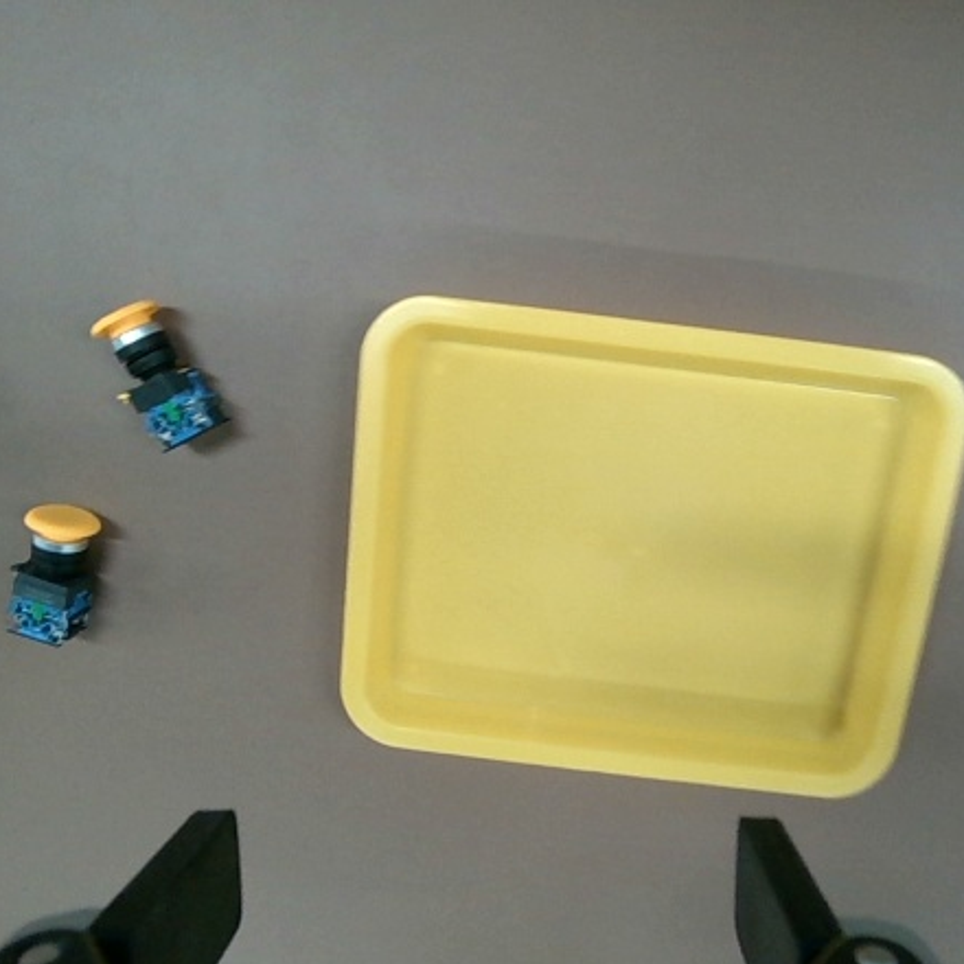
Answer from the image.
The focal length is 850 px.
<question>Does shifting the gripper rightward move it toward the yellow button at x=62, y=524?</question>
<answer>No</answer>
<question>The yellow button at x=62, y=524 is the target. Which way does the yellow tray at x=647, y=546 have to move in the image to reach it, right or left?</question>
<answer>Left</answer>
<question>Is a 670mm forward movement of the gripper going to overshoot the yellow tray at x=647, y=546 with the fingertips?</question>
<answer>Yes</answer>
